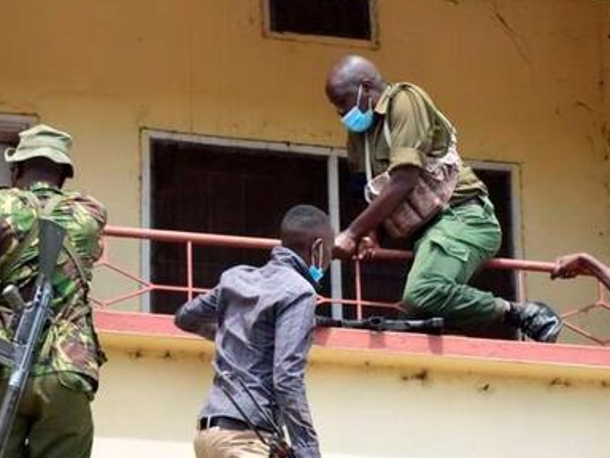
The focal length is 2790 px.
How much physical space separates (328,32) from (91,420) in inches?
137

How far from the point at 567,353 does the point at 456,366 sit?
18.4 inches

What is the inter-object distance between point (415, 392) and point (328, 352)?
405 millimetres

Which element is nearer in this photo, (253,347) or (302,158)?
(253,347)

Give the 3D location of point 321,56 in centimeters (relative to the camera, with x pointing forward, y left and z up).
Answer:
(1299, -8, 80)

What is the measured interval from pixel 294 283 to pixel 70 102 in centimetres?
281

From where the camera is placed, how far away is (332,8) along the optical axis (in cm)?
1308

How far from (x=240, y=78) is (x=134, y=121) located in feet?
1.85

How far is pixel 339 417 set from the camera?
10850 millimetres

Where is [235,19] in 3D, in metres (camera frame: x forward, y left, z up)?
(12.90, 0.32, 0.97)

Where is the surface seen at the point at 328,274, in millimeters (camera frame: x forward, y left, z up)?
(12375, -102, -201)

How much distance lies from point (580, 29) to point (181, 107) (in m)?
2.09

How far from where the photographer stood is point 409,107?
11.4m

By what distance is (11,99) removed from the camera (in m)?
12.5

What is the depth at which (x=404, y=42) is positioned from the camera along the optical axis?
13.2 metres

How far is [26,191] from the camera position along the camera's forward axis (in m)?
10.2

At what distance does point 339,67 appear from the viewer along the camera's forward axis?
451 inches

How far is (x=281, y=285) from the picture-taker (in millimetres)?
10026

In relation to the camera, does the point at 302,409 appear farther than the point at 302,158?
No

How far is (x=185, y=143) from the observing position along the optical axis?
12.6m

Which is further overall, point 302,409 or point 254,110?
point 254,110
